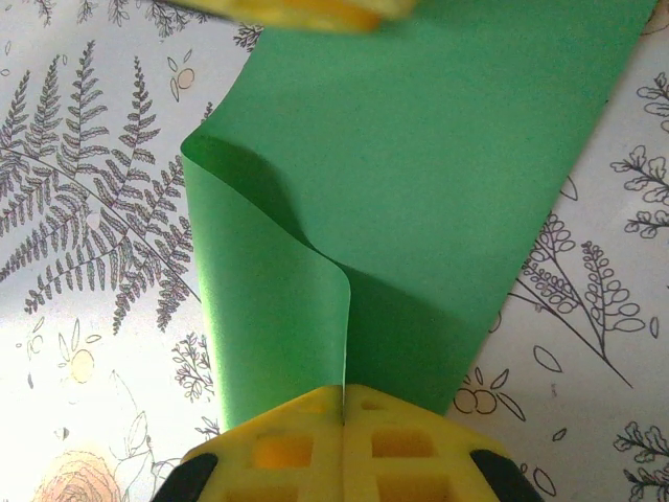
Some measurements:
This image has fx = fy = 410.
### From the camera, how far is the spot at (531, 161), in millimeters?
90 mm

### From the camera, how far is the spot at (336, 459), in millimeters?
61 mm

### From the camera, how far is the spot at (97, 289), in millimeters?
134 mm

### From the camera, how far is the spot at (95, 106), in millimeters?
151 mm

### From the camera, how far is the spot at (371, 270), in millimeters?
98 mm

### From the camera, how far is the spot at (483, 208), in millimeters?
91 mm

